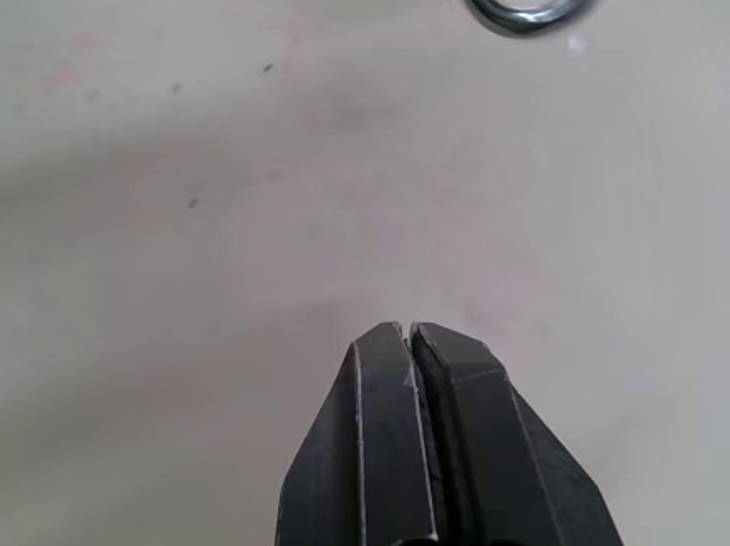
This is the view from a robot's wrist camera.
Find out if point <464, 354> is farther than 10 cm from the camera no
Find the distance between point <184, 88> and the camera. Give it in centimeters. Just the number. 14
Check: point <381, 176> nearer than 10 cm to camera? no
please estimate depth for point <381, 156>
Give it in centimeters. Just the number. 15
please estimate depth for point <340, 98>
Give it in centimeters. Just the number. 15
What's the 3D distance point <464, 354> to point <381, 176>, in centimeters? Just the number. 8
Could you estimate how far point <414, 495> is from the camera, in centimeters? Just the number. 6
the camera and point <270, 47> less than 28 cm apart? yes
